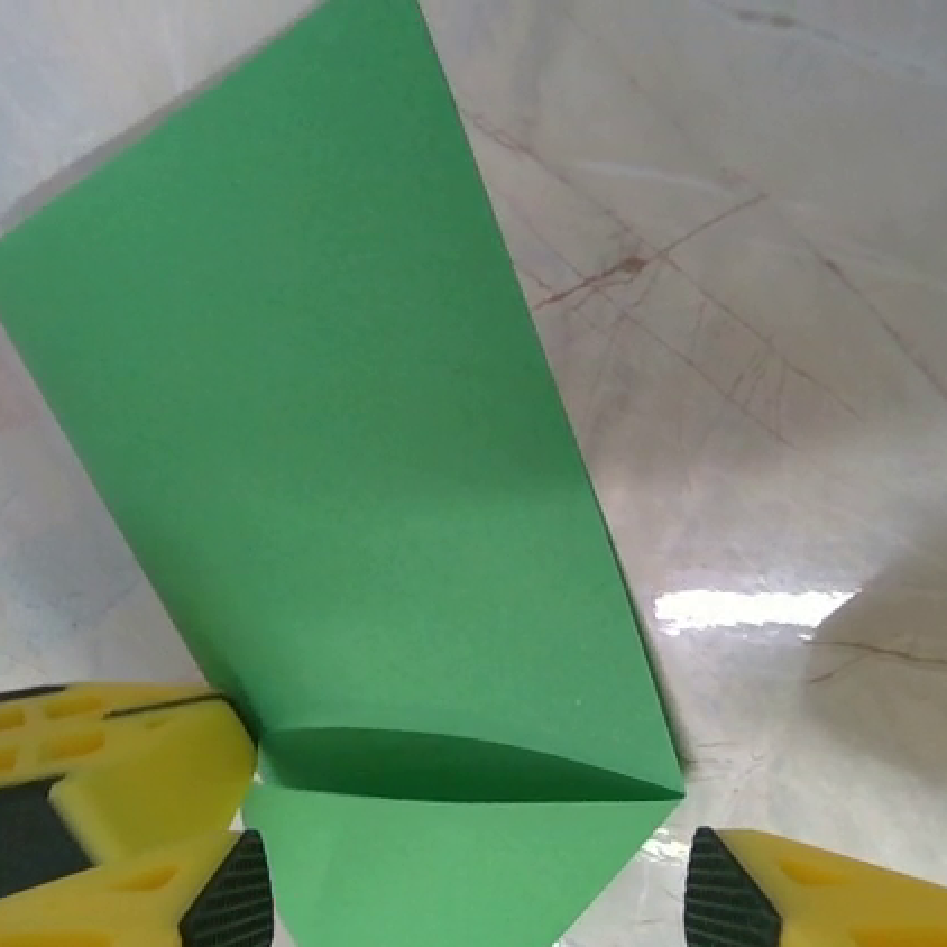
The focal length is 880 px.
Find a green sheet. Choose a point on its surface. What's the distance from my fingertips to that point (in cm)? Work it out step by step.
Where the fingertips would meet: at (476, 874), depth ≈ 9.3 cm
Green sheet: at (265, 319), depth ≈ 12.3 cm
Ahead = object depth − fingertip depth = 12.3 − 9.3 = 3.0 cm
Right of the fingertips ≈ -2.9 cm
Down from the fingertips ≈ -6.6 cm
Distance = √(ahead² + right² + down²) = √(3.0² + (-2.9)² + (-6.6)²) = 7.8 cm
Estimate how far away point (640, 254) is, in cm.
8.7
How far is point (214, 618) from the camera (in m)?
0.169
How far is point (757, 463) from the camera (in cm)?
9.0
